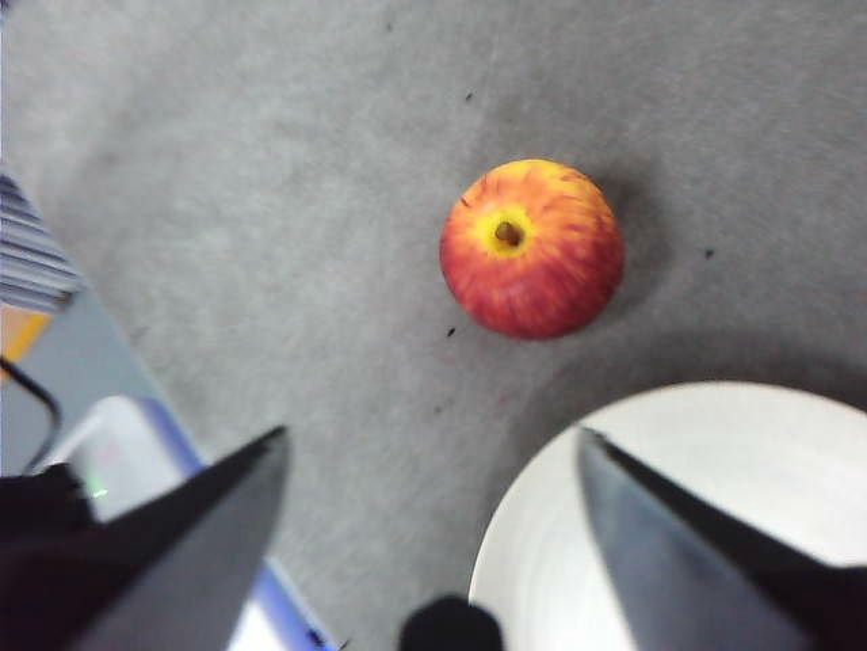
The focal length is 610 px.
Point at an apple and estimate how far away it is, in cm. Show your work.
Location: (533, 250)
Edges: (470, 186), (597, 314)
Span in pixels = √((597 − 470)² + (314 − 186)²) = 180 px
True span ≈ 7.1 cm
Distance = focal length × true span / span in pixels = 610 × 7.1 / 180 = 24.1 cm
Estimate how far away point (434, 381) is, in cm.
30.0
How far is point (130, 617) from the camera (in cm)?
7.2
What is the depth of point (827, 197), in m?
0.24
